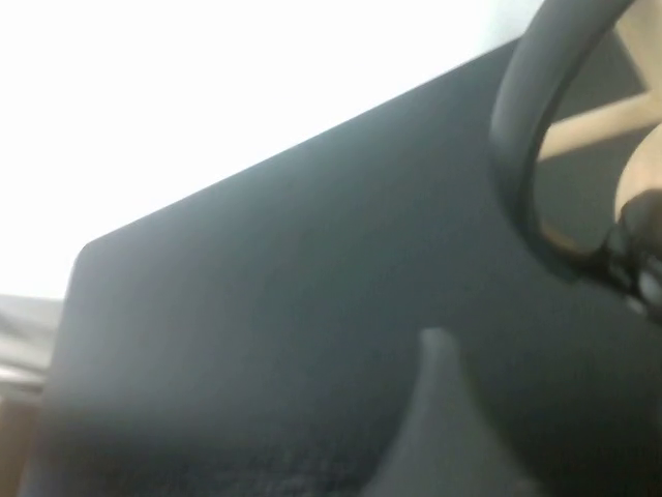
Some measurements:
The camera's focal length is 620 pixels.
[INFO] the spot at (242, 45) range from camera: 57.2 centimeters
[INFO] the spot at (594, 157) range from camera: 42.5 centimeters
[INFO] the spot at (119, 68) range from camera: 60.6 centimeters
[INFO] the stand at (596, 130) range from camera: 43.1 centimeters
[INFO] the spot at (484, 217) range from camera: 45.7 centimeters
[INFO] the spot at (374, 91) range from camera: 60.1 centimeters
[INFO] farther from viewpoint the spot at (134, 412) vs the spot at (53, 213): The spot at (53, 213)
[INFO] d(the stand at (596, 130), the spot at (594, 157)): 2.1 centimeters
